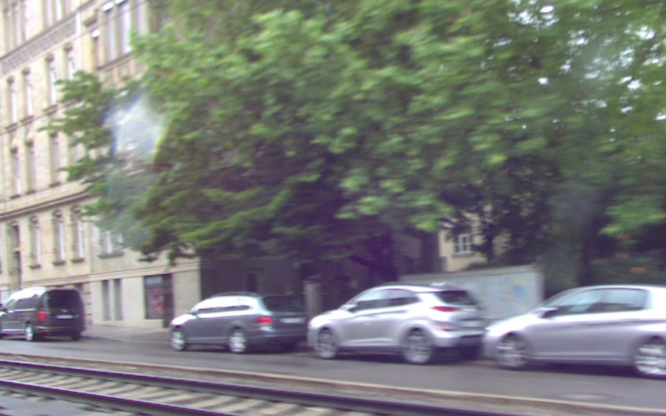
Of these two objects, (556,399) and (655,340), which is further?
(655,340)

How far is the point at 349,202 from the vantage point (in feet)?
69.1

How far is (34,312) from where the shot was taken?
27.3 meters

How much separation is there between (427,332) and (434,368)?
1336 mm

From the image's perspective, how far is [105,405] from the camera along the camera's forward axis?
9899 mm

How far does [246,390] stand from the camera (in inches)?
410

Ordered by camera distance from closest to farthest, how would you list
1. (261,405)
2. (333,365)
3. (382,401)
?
1. (382,401)
2. (261,405)
3. (333,365)

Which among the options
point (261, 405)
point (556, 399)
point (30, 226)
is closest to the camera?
point (556, 399)

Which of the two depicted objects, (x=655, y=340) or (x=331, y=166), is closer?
(x=655, y=340)

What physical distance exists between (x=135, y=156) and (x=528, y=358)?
15922 mm

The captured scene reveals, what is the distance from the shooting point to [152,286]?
1228 inches

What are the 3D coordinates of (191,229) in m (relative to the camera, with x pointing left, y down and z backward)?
(3.57, 0.59, -19.98)

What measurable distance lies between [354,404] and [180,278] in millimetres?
21006

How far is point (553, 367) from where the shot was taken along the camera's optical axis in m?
12.5

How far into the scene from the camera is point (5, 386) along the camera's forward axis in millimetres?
12412

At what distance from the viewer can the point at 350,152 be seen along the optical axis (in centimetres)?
1958

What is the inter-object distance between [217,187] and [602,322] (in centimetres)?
1273

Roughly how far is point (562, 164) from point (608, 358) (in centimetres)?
1478

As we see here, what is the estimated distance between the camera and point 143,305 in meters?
31.0

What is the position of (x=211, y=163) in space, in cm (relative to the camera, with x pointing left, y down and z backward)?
(321, -113, -2124)

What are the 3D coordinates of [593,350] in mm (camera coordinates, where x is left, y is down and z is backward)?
(-4174, 2193, -11502)

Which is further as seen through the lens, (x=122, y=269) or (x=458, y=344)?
(x=122, y=269)

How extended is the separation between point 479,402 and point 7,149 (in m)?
38.1
